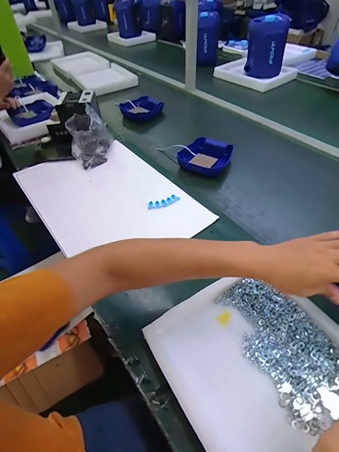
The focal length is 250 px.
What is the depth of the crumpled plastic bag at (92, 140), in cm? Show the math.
Edge pixels: (73, 114), (104, 163)
True span ≈ 20.6 cm
Span in pixels = √((104 − 73)² + (163 − 114)²) = 58 px
Depth = focal length × true span ÷ span in pixels = 250 × 20.6 ÷ 58 = 88.8 cm
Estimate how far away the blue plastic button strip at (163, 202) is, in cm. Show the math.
Edge pixels: (147, 207), (179, 197)
True span ≈ 9.8 cm
Span in pixels = √((179 − 147)² + (207 − 197)²) = 34 px
Depth = focal length × true span ÷ span in pixels = 250 × 9.8 ÷ 34 = 72.1 cm
